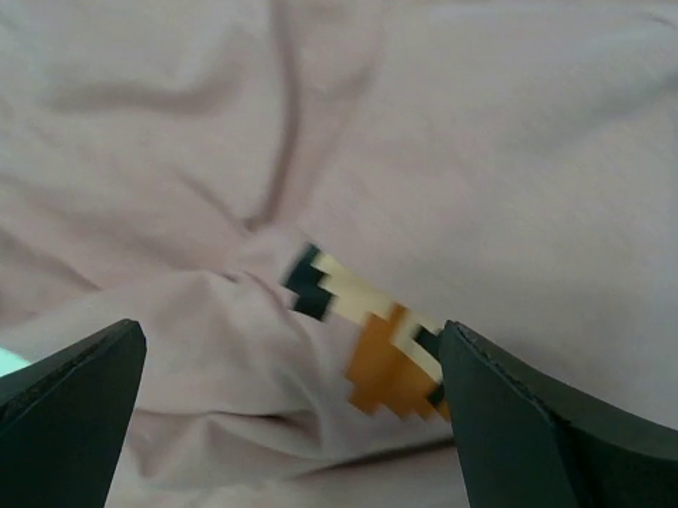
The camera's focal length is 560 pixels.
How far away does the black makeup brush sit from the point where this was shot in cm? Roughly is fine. not in the image
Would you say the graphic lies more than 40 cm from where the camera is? no
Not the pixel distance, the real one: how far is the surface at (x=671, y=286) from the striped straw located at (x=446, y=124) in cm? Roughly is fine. not in frame
